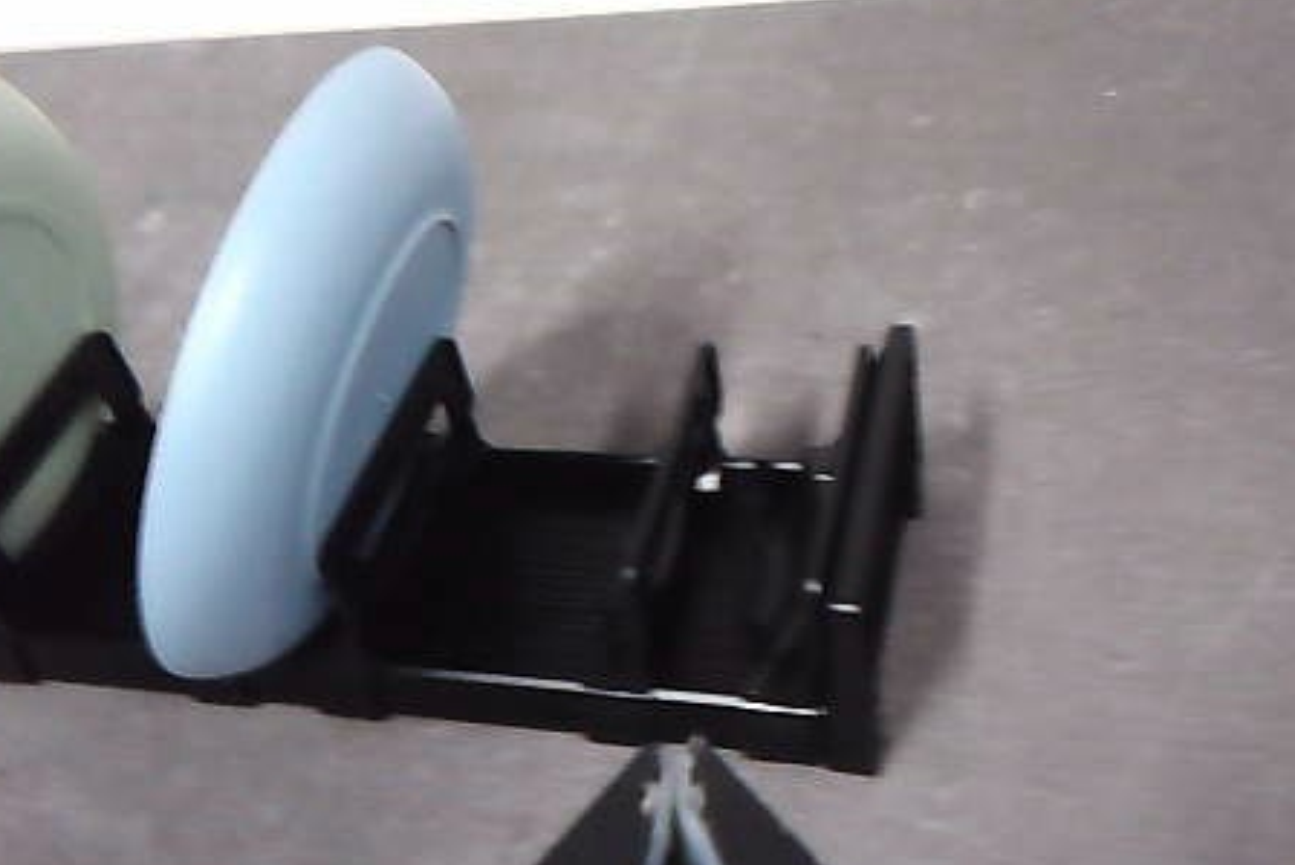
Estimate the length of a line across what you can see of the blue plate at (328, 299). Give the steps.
Physical size ≈ 18.2 cm
Opposite edges: (166, 665), (429, 79)
Size in pixels = √((429 - 166)² + (665 - 79)²) = 642 px
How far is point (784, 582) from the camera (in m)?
0.436
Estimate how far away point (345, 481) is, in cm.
39.7
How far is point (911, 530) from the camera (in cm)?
46.3
